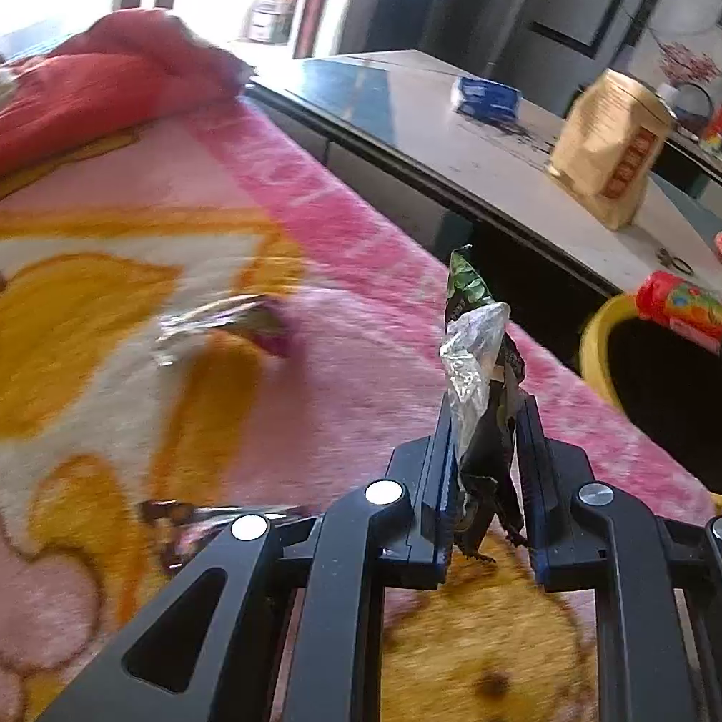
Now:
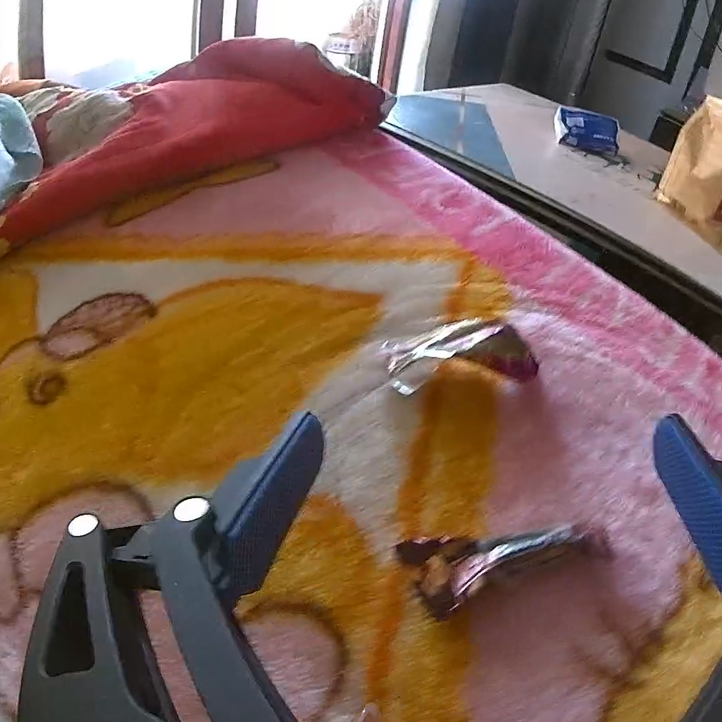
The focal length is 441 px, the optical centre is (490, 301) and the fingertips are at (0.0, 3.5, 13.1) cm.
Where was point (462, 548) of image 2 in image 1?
[188, 514]
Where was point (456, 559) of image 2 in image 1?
[184, 523]
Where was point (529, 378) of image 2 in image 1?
[290, 355]
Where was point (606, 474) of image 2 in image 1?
[355, 458]
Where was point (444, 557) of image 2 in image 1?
[173, 520]
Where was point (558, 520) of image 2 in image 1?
[292, 500]
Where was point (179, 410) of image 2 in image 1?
[10, 375]
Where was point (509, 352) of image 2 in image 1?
[267, 327]
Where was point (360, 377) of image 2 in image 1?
[144, 347]
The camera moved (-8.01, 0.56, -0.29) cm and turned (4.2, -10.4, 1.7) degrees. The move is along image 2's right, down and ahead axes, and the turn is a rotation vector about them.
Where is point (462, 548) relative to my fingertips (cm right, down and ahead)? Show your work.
In image 1: (188, 514)
Lens distortion: too large to triangulate
Estimated depth ≈ 14.0 cm
Right of the camera ≈ -1.0 cm
Down from the camera ≈ 8.9 cm
Offset = (right, down, depth) - fingertips = (-1.0, 8.9, 14.0) - (0.0, 3.5, 13.1) = (-1.0, 5.4, 0.9) cm
Between the fingers? no
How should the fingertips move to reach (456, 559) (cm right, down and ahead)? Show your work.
In image 1: (184, 523)
Lens distortion: too large to triangulate
Estimated depth ≈ 13.6 cm
Right of the camera ≈ -1.2 cm
Down from the camera ≈ 9.1 cm
Offset = (right, down, depth) - fingertips = (-1.2, 9.1, 13.6) - (0.0, 3.5, 13.1) = (-1.2, 5.6, 0.5) cm
Between the fingers? no
